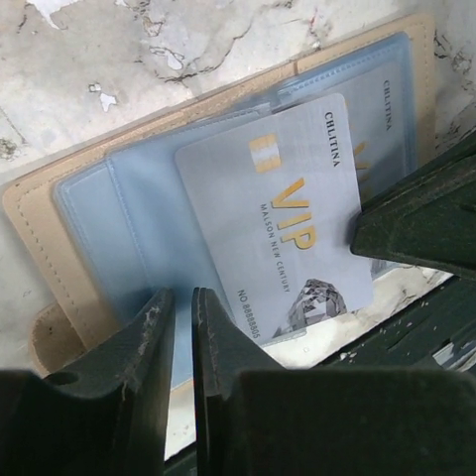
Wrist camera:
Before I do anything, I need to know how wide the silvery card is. 0.06 m.
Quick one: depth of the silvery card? 0.14 m.
